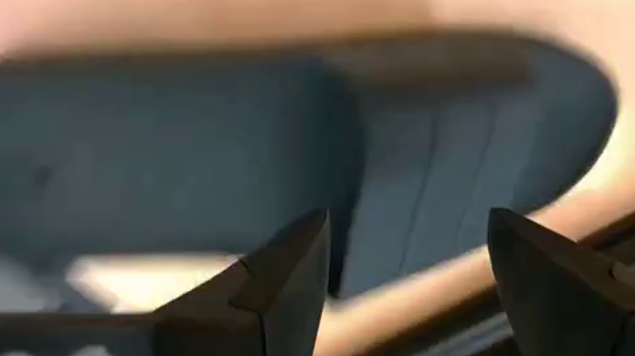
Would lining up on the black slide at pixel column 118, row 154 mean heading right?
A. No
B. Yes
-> A. No
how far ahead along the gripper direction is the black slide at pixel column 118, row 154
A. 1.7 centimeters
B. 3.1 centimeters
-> B. 3.1 centimeters
